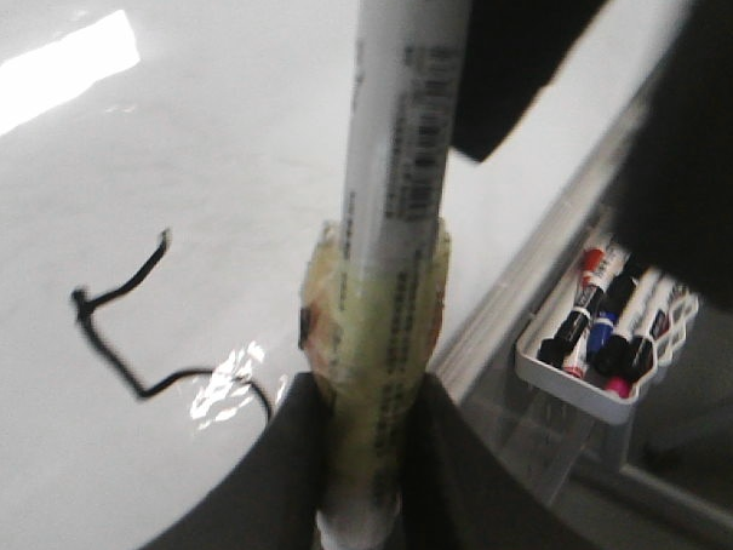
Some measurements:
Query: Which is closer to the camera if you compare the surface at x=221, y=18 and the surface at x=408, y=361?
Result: The surface at x=408, y=361.
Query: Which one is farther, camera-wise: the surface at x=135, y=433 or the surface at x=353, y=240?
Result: The surface at x=135, y=433.
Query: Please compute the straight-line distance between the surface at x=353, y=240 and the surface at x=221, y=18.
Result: Approx. 182 millimeters.
